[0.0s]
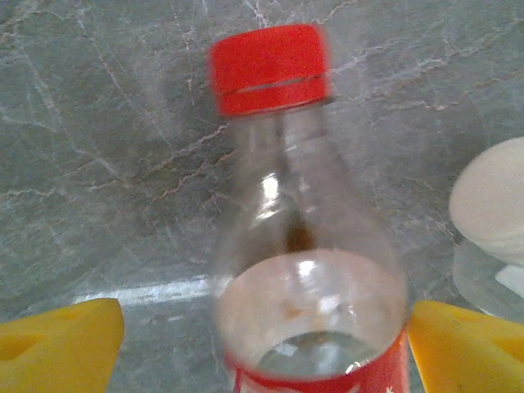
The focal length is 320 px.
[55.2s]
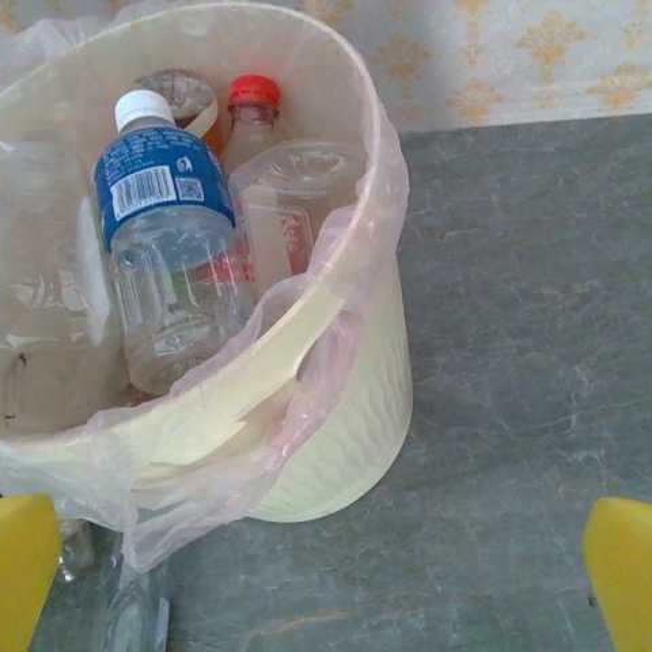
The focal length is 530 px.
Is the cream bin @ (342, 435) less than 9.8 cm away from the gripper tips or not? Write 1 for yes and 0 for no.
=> 0
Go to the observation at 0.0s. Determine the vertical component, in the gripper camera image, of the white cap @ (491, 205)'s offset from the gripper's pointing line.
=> 2.4 cm up
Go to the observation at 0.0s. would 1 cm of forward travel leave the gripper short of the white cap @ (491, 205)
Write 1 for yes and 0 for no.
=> 1
